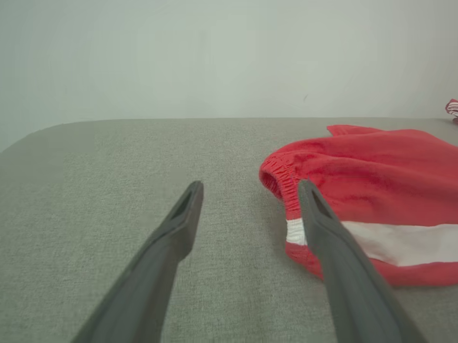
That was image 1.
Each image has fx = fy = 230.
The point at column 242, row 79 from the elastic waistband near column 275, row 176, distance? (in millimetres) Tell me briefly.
Straight line: 482 millimetres.

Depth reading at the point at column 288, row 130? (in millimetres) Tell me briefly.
It's 401 millimetres away.

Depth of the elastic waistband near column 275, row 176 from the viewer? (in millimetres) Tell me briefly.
About 194 millimetres.

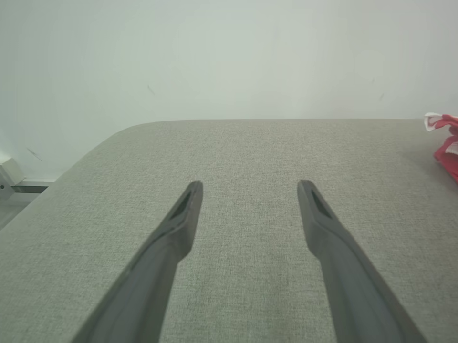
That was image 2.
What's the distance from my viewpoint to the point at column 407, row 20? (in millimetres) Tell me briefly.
Estimated at 471 millimetres.

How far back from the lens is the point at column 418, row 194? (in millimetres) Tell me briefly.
Somewhere near 226 millimetres.

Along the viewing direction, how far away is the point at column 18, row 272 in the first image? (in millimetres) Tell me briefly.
Depth: 193 millimetres.

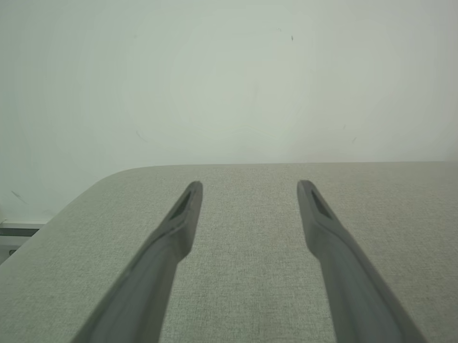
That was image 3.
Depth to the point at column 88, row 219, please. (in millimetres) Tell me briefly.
Its depth is about 361 millimetres.

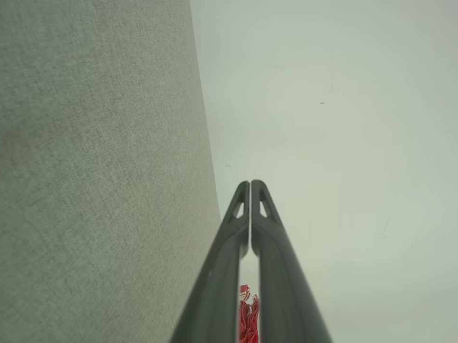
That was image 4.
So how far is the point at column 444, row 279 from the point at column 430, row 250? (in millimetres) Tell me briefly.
That's roughly 109 millimetres.

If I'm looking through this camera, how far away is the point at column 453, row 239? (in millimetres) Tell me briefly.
Approximately 449 millimetres.

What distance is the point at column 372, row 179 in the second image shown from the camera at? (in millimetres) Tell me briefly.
Roughly 252 millimetres.

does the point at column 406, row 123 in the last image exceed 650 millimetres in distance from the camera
no

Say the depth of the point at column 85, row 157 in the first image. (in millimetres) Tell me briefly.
About 335 millimetres.

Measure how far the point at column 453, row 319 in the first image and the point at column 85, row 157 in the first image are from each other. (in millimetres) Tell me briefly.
It comes to 435 millimetres.

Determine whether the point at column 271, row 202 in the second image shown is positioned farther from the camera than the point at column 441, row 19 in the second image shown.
no

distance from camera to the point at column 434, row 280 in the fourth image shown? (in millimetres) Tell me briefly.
Looks like 496 millimetres.

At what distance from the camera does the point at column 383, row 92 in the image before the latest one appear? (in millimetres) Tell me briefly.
Depth: 566 millimetres.

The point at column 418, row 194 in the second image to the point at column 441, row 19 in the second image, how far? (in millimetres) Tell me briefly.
Roughly 496 millimetres.

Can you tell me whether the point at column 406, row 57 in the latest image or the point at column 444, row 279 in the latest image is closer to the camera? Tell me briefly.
Going with the point at column 406, row 57 in the latest image.

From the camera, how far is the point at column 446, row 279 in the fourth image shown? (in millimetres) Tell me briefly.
492 millimetres, roughly.

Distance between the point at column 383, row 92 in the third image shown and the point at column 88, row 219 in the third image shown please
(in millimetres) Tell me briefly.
~698 millimetres

